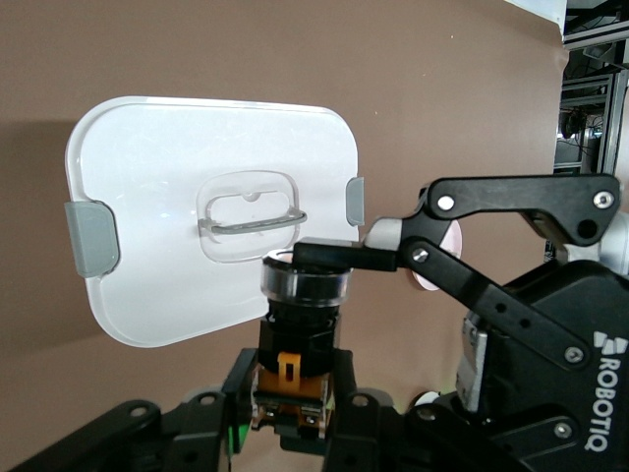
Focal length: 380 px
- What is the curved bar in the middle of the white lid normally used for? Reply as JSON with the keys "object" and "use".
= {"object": "handle", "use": "gripping and lifting the lid or container"}
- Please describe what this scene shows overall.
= A white, rounded rectangular lid or container with grey clips at its ends and a handle in the middle rests on a plain brown surface. Black robotic gripper parts fill the lower and right side of the view, and metal framing is visible in the upper right corner.
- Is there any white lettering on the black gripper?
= Yes, there is.
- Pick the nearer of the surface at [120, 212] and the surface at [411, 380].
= surface at [120, 212]
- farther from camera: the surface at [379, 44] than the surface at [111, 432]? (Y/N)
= Y
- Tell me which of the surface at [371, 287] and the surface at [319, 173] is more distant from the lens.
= surface at [371, 287]
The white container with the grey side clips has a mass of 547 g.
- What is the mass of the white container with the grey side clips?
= The white container has a mass of 547 g.
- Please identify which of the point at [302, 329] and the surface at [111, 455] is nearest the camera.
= surface at [111, 455]
